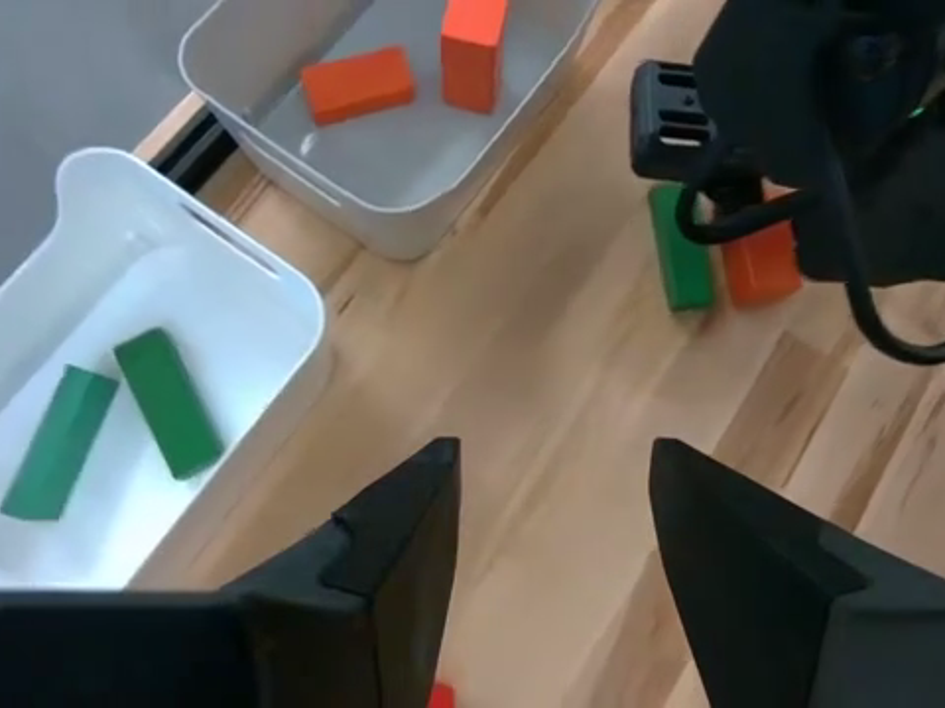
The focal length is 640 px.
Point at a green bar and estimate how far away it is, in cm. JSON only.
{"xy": [682, 264], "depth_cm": 35.6}
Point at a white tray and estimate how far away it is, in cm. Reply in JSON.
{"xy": [142, 264], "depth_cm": 33.7}
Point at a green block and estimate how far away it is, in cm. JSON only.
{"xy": [67, 429], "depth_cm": 30.2}
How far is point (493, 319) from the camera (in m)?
0.348
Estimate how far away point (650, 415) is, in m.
0.343
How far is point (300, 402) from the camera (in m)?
0.300
